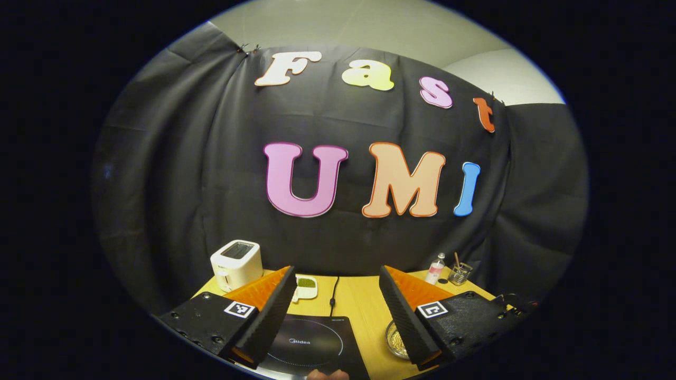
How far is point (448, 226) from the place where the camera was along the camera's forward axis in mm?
678

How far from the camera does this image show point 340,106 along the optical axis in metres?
0.58

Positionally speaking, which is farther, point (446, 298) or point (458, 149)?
point (458, 149)

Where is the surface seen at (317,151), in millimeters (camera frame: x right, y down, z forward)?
(-72, -169, 576)

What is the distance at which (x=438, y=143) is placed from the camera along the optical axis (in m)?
0.60

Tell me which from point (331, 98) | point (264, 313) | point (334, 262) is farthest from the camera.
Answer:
point (334, 262)

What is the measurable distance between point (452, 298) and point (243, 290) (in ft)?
0.45

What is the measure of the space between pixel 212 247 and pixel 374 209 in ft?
2.28

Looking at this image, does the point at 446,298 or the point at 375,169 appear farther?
the point at 375,169

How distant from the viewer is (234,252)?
458 mm

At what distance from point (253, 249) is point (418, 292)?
567 millimetres

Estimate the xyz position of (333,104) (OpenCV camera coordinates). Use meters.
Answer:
(-0.018, -0.395, 0.576)

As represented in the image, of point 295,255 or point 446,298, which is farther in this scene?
point 295,255

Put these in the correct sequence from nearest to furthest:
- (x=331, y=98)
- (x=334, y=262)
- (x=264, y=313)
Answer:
(x=264, y=313), (x=331, y=98), (x=334, y=262)

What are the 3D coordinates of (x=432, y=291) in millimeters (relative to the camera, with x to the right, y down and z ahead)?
(65, 77, 84)

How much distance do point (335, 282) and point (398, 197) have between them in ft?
1.52

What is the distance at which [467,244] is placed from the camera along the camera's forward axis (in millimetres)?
708

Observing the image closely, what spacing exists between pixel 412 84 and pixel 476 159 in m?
0.53

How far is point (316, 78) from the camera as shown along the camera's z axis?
0.57 metres

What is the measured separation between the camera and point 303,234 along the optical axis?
0.61 m

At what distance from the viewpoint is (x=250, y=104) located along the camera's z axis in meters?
0.56

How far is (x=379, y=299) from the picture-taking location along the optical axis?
49.0 centimetres

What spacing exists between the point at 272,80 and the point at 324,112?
1.119 ft
